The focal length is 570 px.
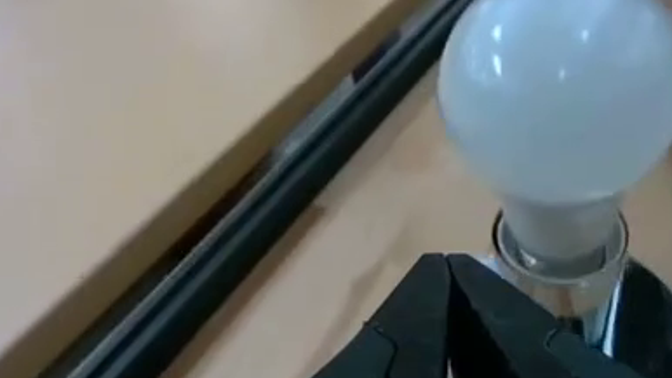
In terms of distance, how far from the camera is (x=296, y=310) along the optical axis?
268mm

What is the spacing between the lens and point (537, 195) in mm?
123

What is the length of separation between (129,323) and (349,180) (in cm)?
13.4

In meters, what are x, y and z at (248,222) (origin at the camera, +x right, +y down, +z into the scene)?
(-0.044, 0.017, 0.295)

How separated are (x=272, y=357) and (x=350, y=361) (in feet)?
0.647

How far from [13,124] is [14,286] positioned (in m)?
0.188

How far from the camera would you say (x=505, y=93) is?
4.52 inches

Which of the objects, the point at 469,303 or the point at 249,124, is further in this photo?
the point at 249,124

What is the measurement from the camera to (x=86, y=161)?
393 mm

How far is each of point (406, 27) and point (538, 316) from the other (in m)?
0.423

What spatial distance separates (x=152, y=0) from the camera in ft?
1.920

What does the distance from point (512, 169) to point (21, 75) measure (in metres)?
0.514

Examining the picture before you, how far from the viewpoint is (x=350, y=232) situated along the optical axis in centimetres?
29.4

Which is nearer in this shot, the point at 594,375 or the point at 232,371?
the point at 594,375

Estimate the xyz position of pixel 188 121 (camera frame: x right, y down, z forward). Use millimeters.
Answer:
(-100, -47, 398)

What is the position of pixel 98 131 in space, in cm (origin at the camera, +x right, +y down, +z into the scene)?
(-16.7, -4.1, 41.7)

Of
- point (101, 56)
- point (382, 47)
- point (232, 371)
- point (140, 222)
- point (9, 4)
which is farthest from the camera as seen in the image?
point (9, 4)

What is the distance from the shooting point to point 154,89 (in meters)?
0.445

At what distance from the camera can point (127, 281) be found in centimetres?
31.8

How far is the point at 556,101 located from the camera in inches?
4.36

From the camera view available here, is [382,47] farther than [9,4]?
No

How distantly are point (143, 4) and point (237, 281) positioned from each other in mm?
401

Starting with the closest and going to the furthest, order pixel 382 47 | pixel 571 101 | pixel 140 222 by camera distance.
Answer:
1. pixel 571 101
2. pixel 140 222
3. pixel 382 47
